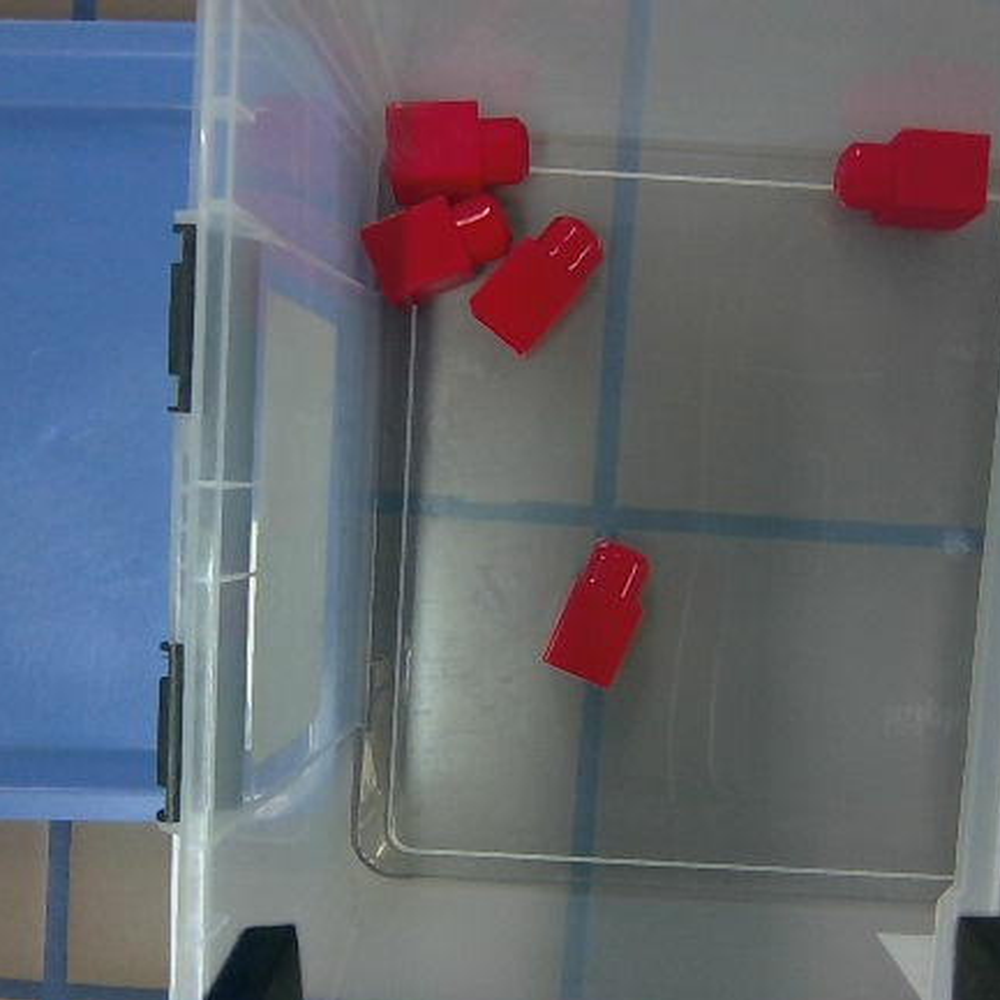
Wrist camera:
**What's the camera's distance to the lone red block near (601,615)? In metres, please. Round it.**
0.45 metres.

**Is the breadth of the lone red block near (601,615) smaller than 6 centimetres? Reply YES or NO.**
YES.

